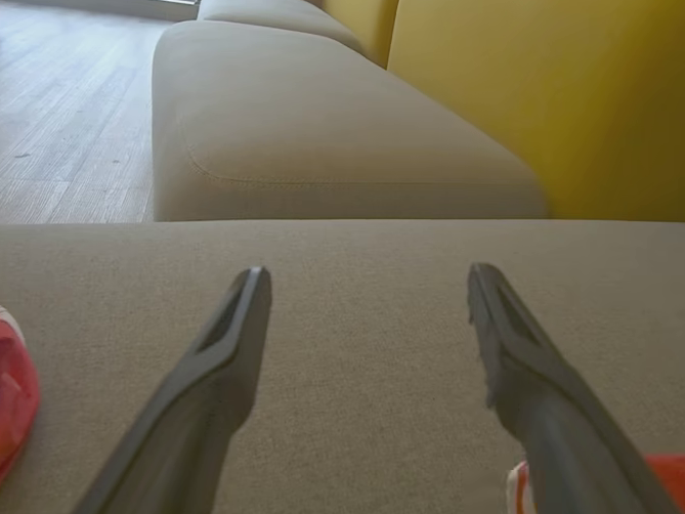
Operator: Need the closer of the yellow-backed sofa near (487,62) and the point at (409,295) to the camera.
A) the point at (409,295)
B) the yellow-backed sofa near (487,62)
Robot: A
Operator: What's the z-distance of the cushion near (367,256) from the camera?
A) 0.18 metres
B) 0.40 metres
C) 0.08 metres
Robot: B
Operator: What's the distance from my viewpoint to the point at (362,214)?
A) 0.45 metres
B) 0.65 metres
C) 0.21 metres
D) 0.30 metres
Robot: B
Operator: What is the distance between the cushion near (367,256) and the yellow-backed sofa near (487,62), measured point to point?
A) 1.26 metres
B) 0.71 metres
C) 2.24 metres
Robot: B
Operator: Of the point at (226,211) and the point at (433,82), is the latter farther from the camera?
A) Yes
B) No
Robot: A
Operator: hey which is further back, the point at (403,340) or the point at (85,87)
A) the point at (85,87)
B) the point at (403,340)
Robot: A
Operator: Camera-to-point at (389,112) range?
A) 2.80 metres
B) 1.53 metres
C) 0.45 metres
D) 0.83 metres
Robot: D
